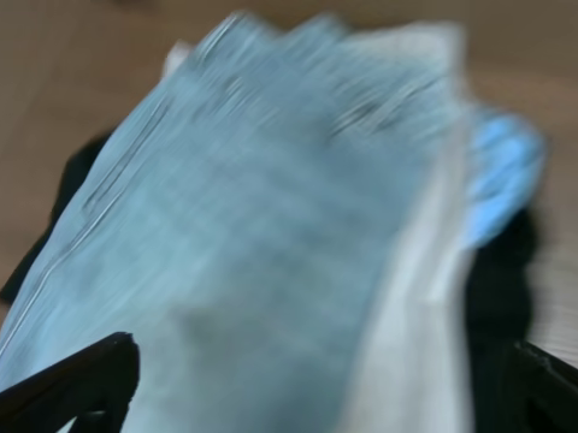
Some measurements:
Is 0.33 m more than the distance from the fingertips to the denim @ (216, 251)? yes
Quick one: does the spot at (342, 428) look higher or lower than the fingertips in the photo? lower
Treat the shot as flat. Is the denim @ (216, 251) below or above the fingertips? above
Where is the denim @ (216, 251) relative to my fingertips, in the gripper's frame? left: 0.071 m, then down: 0.063 m, then forward: 0.153 m
